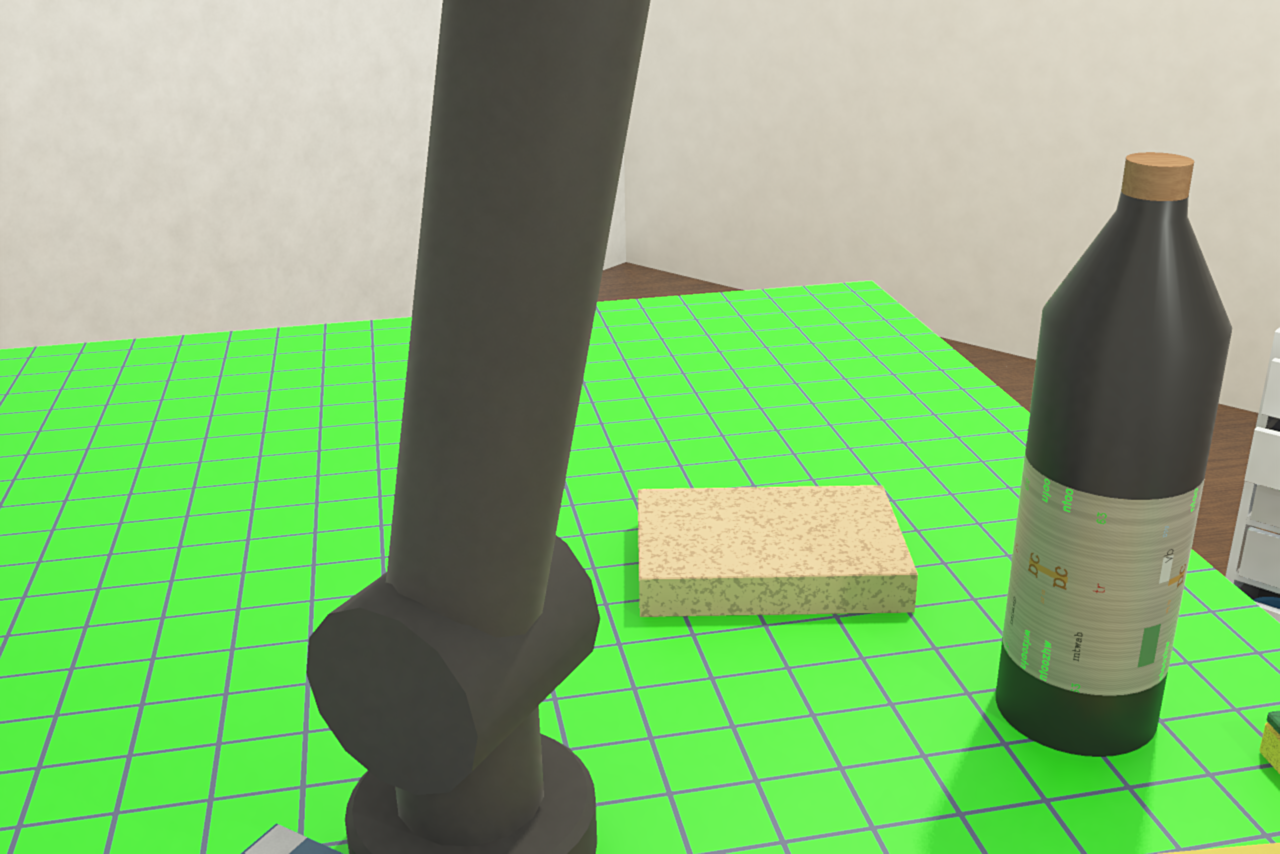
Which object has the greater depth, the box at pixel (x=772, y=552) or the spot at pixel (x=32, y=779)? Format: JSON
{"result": "box at pixel (x=772, y=552)"}

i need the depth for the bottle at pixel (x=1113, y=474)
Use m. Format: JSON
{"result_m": 0.626}

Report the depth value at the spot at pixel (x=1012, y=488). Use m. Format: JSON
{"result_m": 0.977}

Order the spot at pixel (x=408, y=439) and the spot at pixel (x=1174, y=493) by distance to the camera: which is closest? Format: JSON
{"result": "spot at pixel (x=408, y=439)"}

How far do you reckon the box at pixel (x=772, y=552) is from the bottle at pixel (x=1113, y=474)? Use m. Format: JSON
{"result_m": 0.262}

